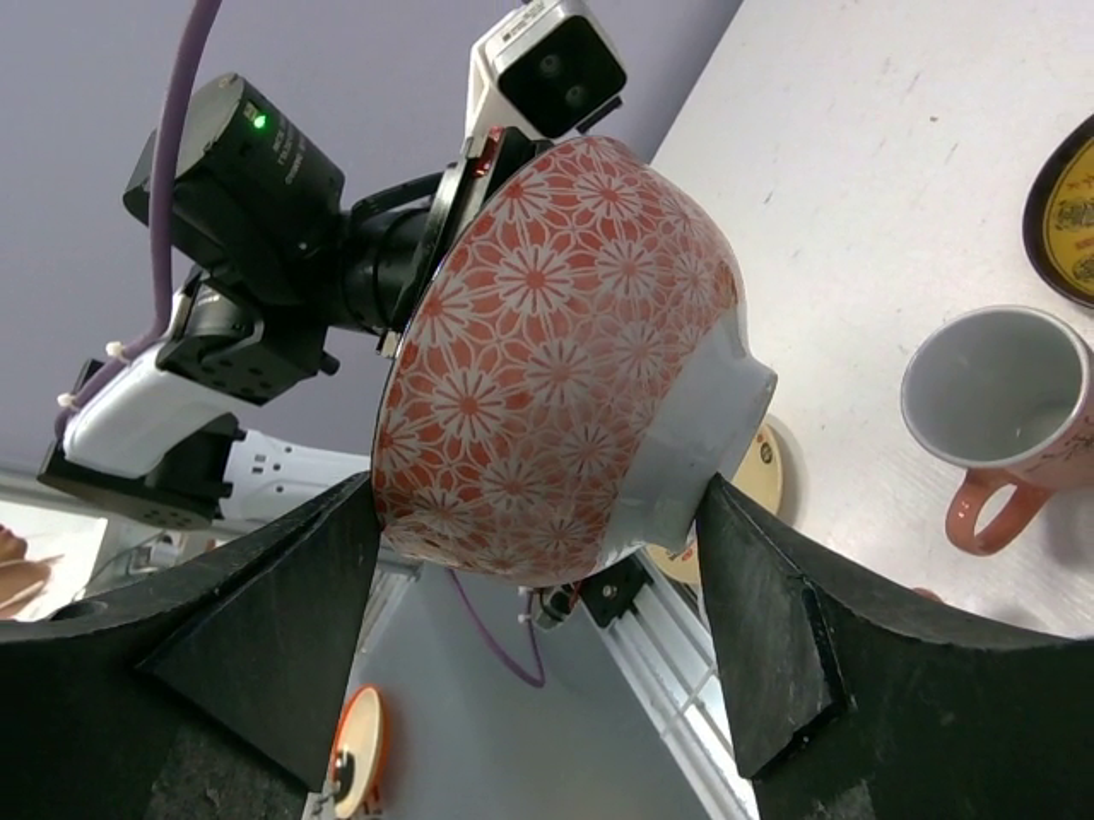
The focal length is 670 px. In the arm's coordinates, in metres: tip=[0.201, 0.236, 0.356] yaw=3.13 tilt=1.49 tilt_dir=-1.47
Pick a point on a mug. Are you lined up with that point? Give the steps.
Mug: at (997, 393)
Where the gripper would land if lowered vertically: (536, 489)
Offset right in the picture ≈ 0.018 m
Offset up in the picture ≈ 0.132 m
Picture right, in the arm's axes = (cos(yaw), sin(yaw)) = (cos(3.13), sin(3.13)) = (-1.000, 0.012)
Picture up, in the arm's axes = (-sin(yaw), cos(yaw)) = (-0.012, -1.000)
Move = offset right × picture right + offset up × picture up = 0.018 × (-1.000, 0.012) + 0.132 × (-0.012, -1.000) = (-0.020, -0.132) m
Goal = tip + move = (0.201, 0.236) + (-0.020, -0.132) = (0.181, 0.104) m
Distance to move = √((-0.020)² + (-0.132)²) = 0.134 m
Lined up (within 0.02 m)? 0.134 ≥ 0.02, so no
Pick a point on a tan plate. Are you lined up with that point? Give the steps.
Tan plate: at (758, 479)
Where the gripper would land if lowered vertically: (536, 489)
Offset right in the picture ≈ -0.174 m (measured parallel to the ground, though from here the point appears right of the landing spot)
Offset up in the picture ≈ 0.169 m
Picture right, in the arm's axes = (cos(yaw), sin(yaw)) = (cos(3.13), sin(3.13)) = (-1.000, 0.012)
Picture up, in the arm's axes = (-sin(yaw), cos(yaw)) = (-0.012, -1.000)
Move = offset right × picture right + offset up × picture up = -0.174 × (-1.000, 0.012) + 0.169 × (-0.012, -1.000) = (0.172, -0.171) m
Goal = tip + move = (0.201, 0.236) + (0.172, -0.171) = (0.373, 0.065) m
Distance to move = √(0.172² + (-0.171)²) = 0.243 m
Lined up (within 0.02 m)? 0.243 ≥ 0.02, so no
